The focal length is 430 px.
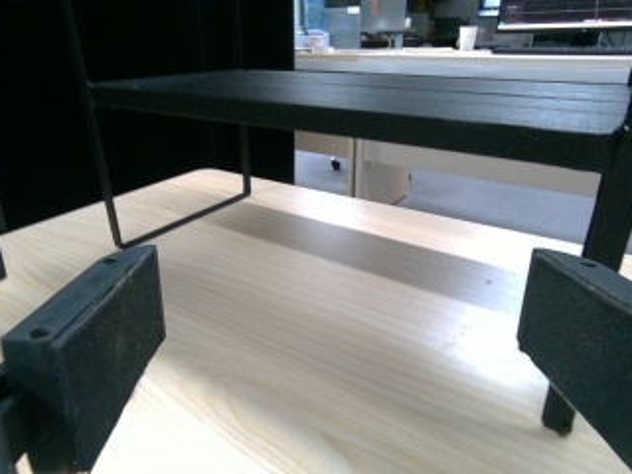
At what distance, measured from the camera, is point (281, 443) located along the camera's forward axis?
0.229 m

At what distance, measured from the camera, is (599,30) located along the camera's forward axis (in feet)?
4.640

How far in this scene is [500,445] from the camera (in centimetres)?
22.8

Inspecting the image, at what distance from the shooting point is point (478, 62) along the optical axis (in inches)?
50.44

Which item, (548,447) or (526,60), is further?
(526,60)

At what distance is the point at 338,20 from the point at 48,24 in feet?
15.184

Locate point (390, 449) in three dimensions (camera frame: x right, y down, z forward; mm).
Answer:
(38, 111, 225)

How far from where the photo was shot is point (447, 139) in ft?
0.578

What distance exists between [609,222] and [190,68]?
1431 millimetres

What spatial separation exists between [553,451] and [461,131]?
0.573ft

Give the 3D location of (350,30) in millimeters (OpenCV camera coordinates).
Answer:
(413, -2507, 5221)

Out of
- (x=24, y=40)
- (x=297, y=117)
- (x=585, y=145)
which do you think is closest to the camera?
(x=585, y=145)

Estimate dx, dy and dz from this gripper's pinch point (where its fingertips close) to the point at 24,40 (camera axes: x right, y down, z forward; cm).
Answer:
(-69.5, -47.2, 87.0)

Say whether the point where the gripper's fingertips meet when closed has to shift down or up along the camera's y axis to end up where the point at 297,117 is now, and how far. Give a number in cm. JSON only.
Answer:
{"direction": "up", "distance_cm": 6.6}

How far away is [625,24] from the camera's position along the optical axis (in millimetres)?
1377

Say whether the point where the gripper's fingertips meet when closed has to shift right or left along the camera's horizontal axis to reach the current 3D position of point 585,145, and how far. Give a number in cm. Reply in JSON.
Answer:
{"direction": "right", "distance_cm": 9.1}

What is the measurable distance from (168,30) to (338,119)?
1.314 metres

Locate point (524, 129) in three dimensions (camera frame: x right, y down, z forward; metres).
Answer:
(0.077, -0.040, 0.161)

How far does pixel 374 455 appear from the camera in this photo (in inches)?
8.70

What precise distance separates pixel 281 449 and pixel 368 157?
4.744 ft

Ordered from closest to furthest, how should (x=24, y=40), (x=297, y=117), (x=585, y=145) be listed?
(x=585, y=145) → (x=297, y=117) → (x=24, y=40)

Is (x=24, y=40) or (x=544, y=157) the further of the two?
(x=24, y=40)

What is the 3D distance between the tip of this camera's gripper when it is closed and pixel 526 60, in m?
1.339

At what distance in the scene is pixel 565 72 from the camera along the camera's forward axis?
1169 mm

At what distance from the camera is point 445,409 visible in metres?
0.249

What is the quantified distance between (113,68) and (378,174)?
104.1cm
